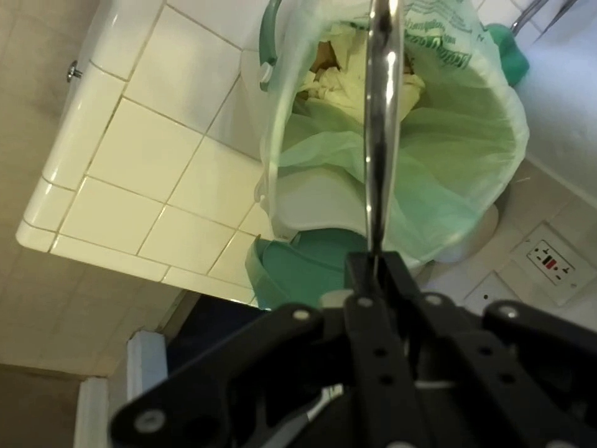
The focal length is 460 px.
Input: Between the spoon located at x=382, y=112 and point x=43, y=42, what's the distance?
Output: 149.0 centimeters.
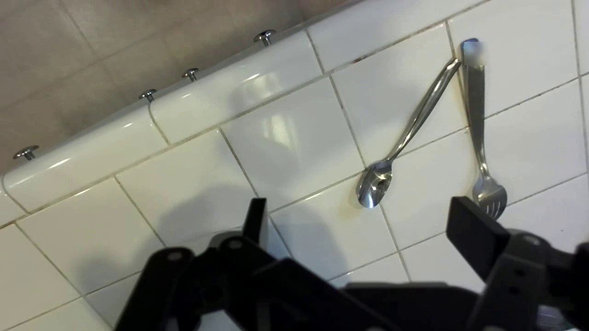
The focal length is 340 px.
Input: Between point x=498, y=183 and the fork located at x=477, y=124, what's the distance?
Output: 7.5 centimeters.
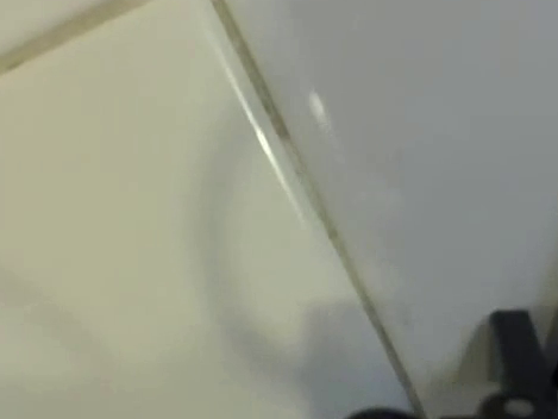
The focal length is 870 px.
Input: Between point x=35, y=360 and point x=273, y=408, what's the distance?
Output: 5.1 centimeters.
